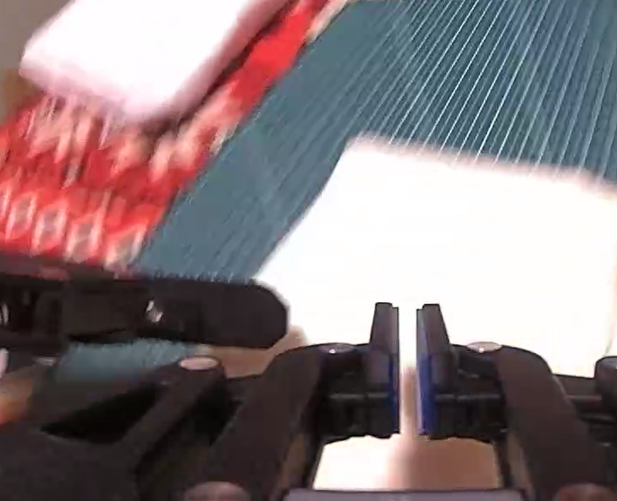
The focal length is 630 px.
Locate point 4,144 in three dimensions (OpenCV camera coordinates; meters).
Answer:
(-0.280, -0.087, 0.521)

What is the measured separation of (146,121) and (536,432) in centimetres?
36.6

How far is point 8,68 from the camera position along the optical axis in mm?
1504

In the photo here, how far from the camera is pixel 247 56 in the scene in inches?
17.48

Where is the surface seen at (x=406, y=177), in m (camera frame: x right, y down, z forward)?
(0.037, -0.028, 0.237)

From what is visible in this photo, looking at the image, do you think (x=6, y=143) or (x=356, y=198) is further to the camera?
(x=6, y=143)

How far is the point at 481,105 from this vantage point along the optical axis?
30.3 cm

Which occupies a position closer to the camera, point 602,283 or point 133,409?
point 133,409

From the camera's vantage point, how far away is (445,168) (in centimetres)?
23.1

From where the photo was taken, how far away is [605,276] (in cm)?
18.2

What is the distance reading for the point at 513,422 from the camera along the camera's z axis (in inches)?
2.88

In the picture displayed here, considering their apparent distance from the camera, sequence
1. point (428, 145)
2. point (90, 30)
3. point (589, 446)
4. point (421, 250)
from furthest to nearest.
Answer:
point (90, 30), point (428, 145), point (421, 250), point (589, 446)

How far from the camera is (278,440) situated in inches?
2.84

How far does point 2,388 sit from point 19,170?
0.733 ft

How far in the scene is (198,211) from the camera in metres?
0.33

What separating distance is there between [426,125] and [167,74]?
0.645 ft

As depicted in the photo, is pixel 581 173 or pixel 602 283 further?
pixel 581 173

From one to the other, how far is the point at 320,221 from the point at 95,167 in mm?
240

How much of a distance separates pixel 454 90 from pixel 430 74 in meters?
0.03

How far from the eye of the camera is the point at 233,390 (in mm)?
91

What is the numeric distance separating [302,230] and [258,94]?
18.6 cm

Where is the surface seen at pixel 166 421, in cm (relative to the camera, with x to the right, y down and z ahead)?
(-1.8, 2.2, 7.6)

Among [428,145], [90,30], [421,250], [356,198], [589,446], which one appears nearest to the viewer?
[589,446]
